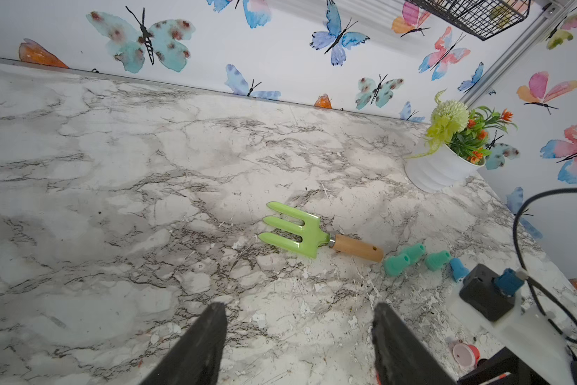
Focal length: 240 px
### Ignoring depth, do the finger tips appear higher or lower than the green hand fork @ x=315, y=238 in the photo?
Lower.

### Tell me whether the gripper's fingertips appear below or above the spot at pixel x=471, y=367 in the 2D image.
Above.

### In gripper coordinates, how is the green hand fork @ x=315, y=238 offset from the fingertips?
2.9 cm right, 15.2 cm down and 21.9 cm forward.

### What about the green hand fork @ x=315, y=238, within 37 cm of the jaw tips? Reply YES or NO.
YES.

